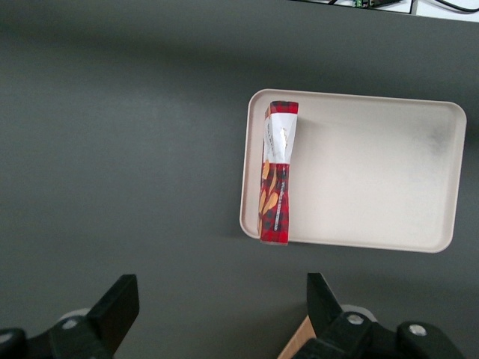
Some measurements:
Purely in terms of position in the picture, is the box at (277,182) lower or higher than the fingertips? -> Higher.
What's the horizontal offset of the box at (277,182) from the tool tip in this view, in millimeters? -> 65mm right.
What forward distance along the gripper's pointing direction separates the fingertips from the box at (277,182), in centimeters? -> 26.2cm.
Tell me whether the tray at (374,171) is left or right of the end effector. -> Right.
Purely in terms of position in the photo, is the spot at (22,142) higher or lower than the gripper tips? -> Higher.
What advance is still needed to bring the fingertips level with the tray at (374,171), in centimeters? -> 35.3cm.
